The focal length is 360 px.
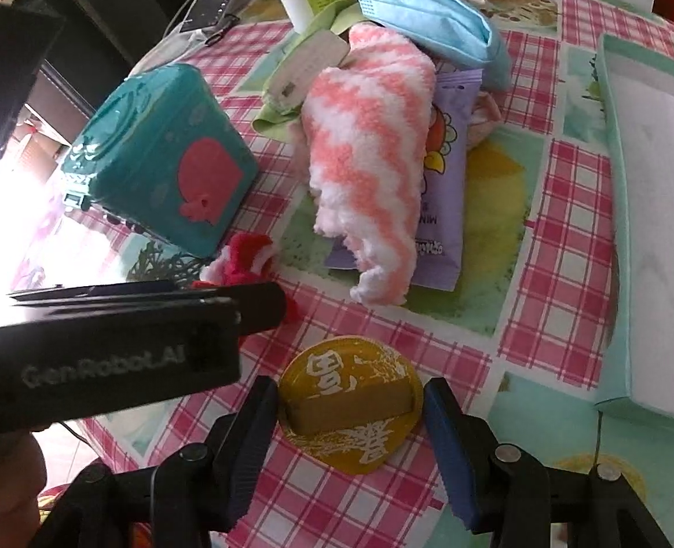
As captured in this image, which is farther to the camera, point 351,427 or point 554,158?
point 554,158

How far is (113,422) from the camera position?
0.166 m

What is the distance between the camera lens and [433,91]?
135 millimetres

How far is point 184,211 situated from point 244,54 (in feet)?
0.740

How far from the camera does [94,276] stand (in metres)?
0.227

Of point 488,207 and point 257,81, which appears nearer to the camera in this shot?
point 488,207

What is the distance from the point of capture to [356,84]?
0.404 ft

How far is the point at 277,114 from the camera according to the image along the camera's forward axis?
0.222 metres

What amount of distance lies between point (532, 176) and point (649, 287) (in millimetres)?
80

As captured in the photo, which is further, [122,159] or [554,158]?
[554,158]

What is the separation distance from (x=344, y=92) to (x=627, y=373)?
0.464 feet

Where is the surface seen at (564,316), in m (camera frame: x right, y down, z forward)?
(0.095, 0.017, 0.126)

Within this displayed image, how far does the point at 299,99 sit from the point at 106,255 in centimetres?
18.6

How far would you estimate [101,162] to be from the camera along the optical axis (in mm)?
130

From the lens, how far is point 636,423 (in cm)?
9.6

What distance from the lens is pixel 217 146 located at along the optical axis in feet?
0.561

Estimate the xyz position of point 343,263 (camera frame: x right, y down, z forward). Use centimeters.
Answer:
(0.3, -0.5, 16.4)

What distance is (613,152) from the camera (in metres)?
0.132

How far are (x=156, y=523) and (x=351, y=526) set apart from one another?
0.093 m

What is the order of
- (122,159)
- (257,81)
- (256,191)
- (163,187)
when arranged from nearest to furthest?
(122,159) < (163,187) < (256,191) < (257,81)

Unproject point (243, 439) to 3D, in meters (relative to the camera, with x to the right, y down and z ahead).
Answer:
(-0.024, 0.041, 0.080)

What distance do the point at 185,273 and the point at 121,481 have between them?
14.9 centimetres

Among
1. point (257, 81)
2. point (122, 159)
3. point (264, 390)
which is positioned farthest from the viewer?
point (257, 81)
